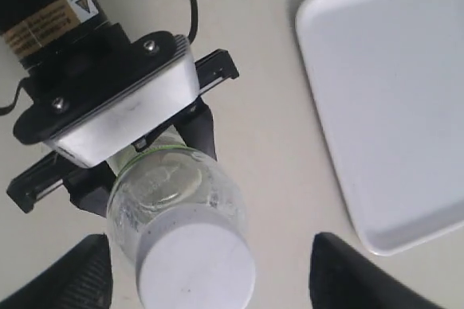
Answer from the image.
Right now, the white bottle cap at (x=195, y=280) is 10 mm from the gripper tips.
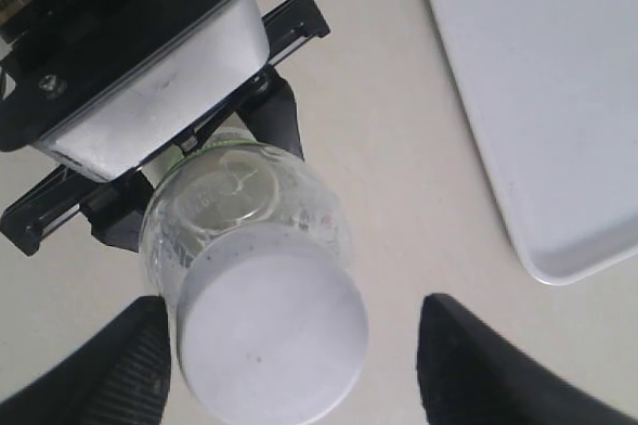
Right now, the bottle cap at (x=273, y=353) is 16 mm from the gripper tips.
